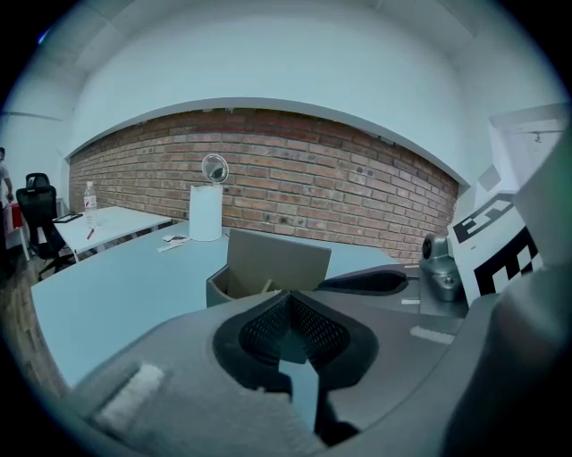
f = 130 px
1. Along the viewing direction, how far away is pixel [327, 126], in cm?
60.6 cm, roughly.
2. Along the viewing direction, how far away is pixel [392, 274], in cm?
11.2 cm, roughly.
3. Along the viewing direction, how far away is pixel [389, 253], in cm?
77.3 cm, roughly.
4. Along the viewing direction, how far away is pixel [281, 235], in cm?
71.9 cm, roughly.
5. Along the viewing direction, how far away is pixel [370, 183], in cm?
67.5 cm, roughly.
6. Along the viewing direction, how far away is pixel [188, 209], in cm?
68.6 cm, roughly.
